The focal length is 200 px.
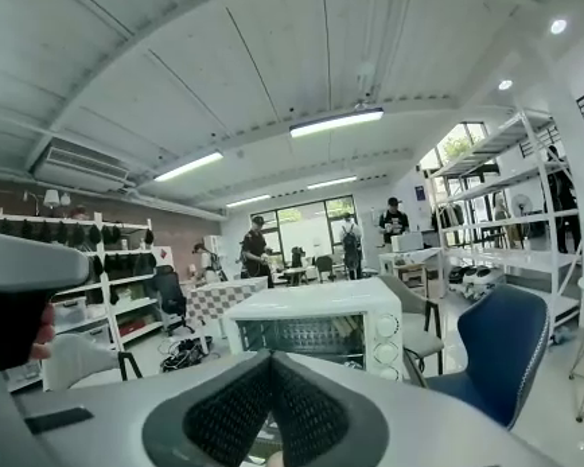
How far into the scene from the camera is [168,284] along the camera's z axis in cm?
303.7

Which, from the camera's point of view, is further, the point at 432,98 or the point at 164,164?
the point at 164,164

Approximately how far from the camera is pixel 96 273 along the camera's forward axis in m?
1.928

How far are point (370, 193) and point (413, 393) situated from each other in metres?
5.544

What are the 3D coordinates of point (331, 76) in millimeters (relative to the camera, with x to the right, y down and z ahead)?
(496, -1856, 2090)

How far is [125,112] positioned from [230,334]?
9.014 ft

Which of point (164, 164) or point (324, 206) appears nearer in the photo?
point (164, 164)

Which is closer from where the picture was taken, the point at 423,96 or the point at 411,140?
the point at 423,96

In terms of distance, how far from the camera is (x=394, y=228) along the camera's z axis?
3.283m

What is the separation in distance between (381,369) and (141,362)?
2.875m

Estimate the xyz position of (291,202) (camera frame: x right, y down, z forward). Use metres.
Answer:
(-0.012, -0.800, 5.211)

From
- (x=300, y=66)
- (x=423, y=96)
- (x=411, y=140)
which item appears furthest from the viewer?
(x=411, y=140)

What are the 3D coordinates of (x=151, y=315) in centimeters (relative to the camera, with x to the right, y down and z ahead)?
(-250.0, 144.5, 293.0)

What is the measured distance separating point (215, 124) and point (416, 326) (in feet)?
10.355

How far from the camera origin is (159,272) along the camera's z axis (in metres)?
3.050

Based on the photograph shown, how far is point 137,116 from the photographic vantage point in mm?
1885

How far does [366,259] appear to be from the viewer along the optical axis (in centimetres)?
509.9

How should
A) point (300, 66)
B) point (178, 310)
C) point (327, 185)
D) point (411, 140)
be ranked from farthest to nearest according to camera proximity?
point (327, 185) > point (411, 140) > point (178, 310) > point (300, 66)

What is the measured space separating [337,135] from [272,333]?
11.861ft

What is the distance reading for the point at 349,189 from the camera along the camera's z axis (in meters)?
5.158

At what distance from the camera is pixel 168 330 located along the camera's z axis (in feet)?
9.637

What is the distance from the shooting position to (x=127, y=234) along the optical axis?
275.6 centimetres

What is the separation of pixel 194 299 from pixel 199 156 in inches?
79.18
